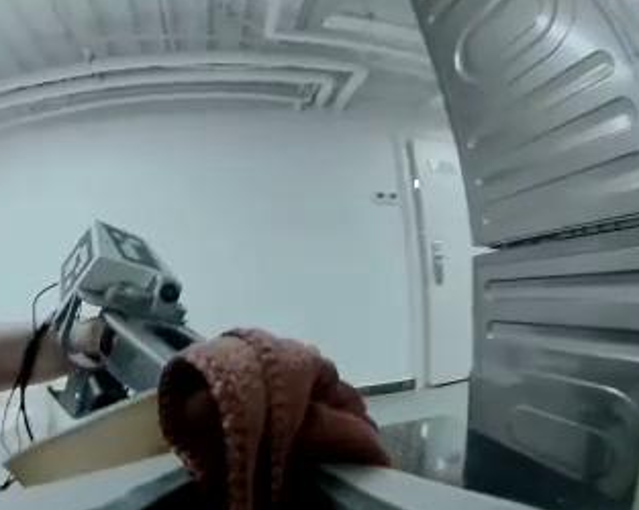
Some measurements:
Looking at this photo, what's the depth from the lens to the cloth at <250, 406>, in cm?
6.7 centimetres.
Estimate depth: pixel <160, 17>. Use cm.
159.1 centimetres.
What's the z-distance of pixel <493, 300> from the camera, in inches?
28.2 inches.
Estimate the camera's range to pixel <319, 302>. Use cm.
216.9 centimetres.
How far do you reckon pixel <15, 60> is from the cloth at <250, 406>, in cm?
286.5 centimetres.
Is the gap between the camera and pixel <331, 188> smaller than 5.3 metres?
Yes.
